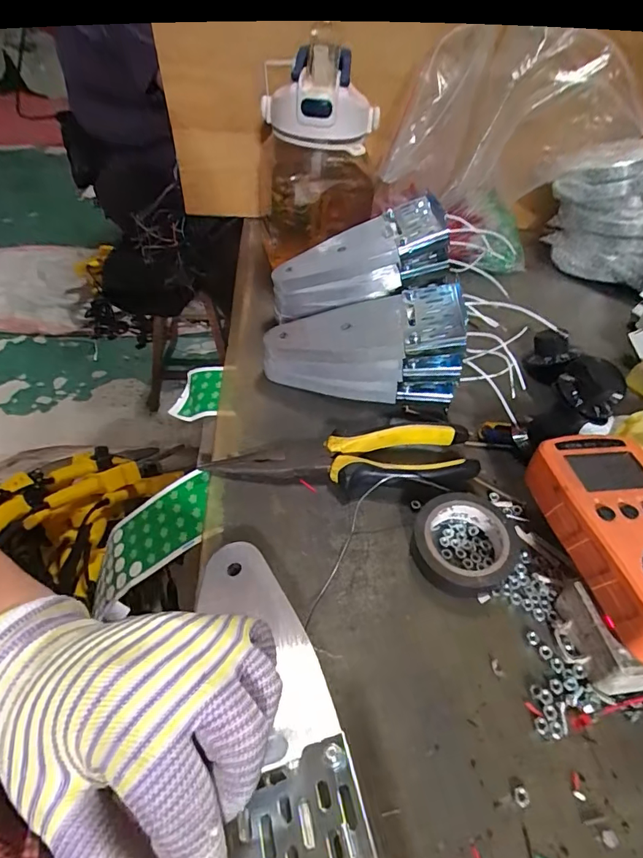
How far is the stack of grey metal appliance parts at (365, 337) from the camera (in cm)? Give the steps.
Edges: (263, 344), (466, 344)
Physical size across the view ~ 16.8 cm
Apparent size = 466 - 263 = 203 px
Focal length ~ 470 px
Depth = focal length * physical size / apparent size = 470 * 16.8 / 203 = 38.9 cm
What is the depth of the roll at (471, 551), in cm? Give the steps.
Edges: (410, 544), (520, 544)
Physical size across the view ~ 6.9 cm
Apparent size = 520 - 410 = 110 px
Depth = focal length * physical size / apparent size = 470 * 6.9 / 110 = 29.5 cm
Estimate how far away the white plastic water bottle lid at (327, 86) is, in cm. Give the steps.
Edges: (317, 31), (317, 149)
Physical size across the view ~ 11.4 cm
Apparent size = 149 - 31 = 118 px
Depth = focal length * physical size / apparent size = 470 * 11.4 / 118 = 45.4 cm
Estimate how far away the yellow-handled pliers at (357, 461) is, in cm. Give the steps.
Edges: (203, 470), (478, 461)
Physical size across the view ~ 19.9 cm
Apparent size = sqrt((478 - 203)**2 + (470 - 461)**2) = 275 px
Depth = focal length * physical size / apparent size = 470 * 19.9 / 275 = 34.0 cm
